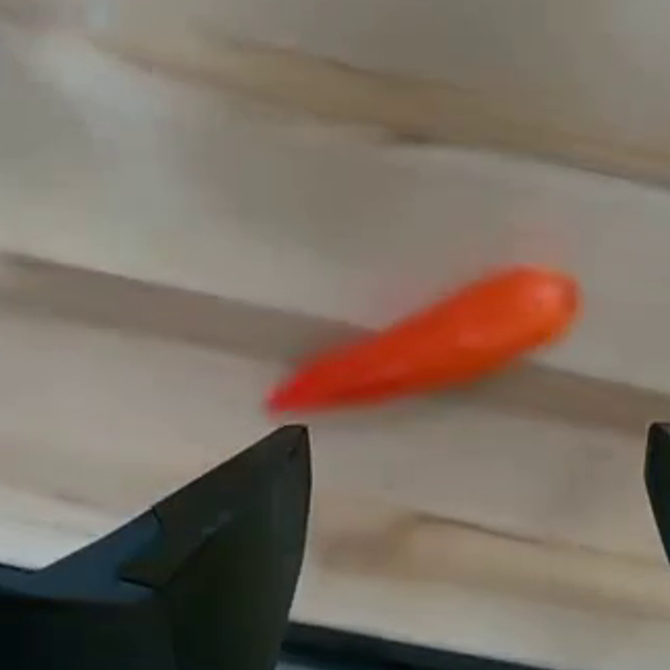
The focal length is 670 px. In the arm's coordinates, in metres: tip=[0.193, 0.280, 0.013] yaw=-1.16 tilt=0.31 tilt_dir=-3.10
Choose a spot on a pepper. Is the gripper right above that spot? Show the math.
Pepper: at (426, 342)
Where the gripper would land: (496, 384)
Error right in the picture: about -0.013 m
Error up in the picture: about 0.013 m
Picture right, in the arm's axes = (cos(yaw), sin(yaw)) = (cos(-1.16), sin(-1.16)) = (0.399, -0.917)
Picture up, in the arm's axes = (-sin(yaw), cos(yaw)) = (0.917, 0.399)
Move = error right * picture right + error up * picture up = -0.013 * (0.399, -0.917) + 0.013 * (0.917, 0.399) = (0.007, 0.017) m
Target = tip + move = (0.193, 0.280) + (0.007, 0.017) = (0.200, 0.297) m
Distance to move = sqrt(0.007^2 + 0.017^2) = 0.018 m
Lined up (within 0.02 m)? 0.018 < 0.02, so yes
